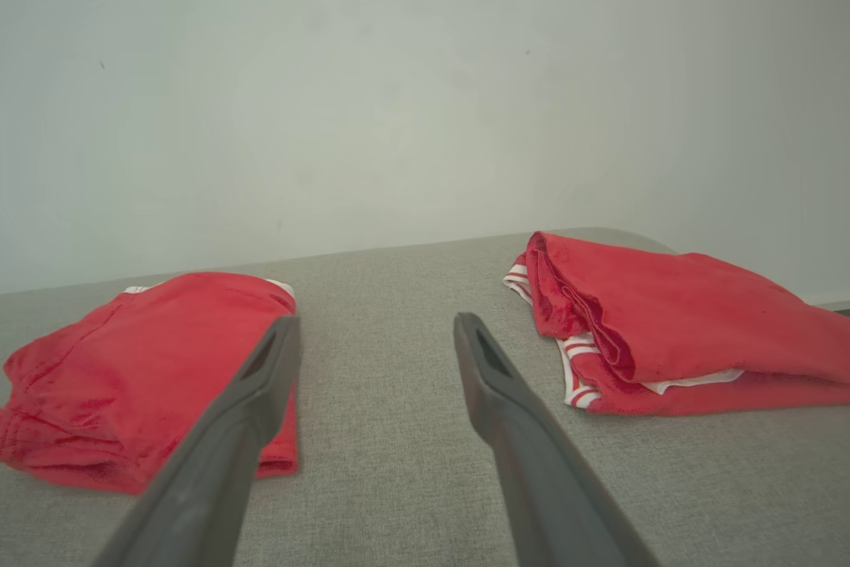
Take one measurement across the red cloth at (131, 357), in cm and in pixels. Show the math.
Actual size ≈ 16.0 cm
Opposite edges: (32, 474), (204, 272)
Size in the image = sqrt((204 - 32)^2 + (474 - 272)^2) = 265 px
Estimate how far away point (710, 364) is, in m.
0.21
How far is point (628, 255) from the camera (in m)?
0.30
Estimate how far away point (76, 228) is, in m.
0.60
